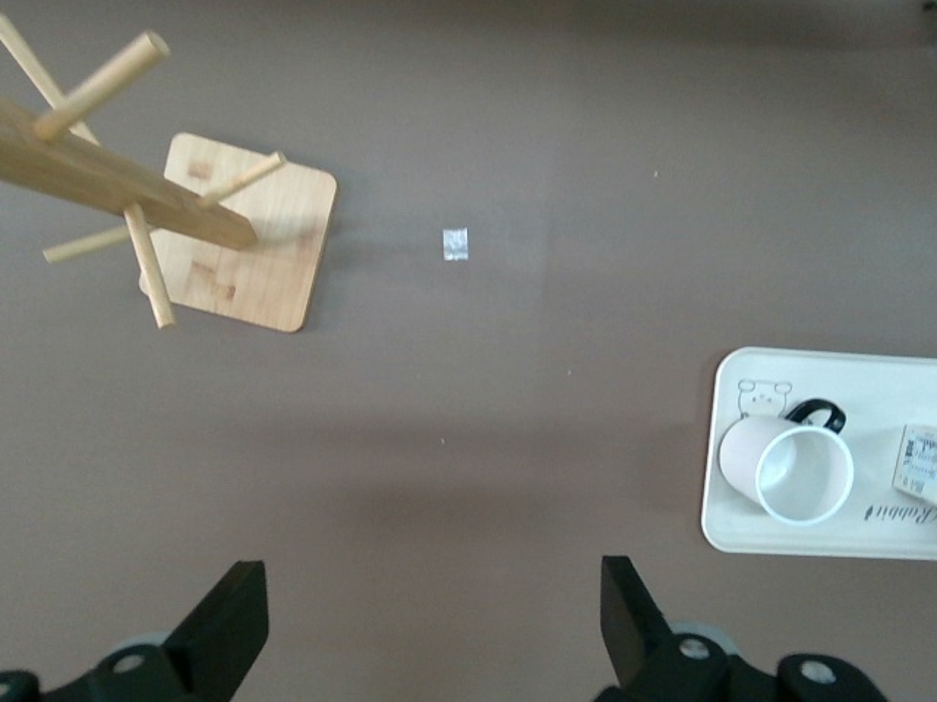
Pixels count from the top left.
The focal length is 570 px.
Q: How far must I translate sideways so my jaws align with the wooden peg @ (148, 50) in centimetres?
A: 12.2 cm to the left.
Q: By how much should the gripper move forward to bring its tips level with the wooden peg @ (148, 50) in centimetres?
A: 8.0 cm.
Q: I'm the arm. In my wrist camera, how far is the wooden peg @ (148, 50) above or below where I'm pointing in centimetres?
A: 18.1 cm up.
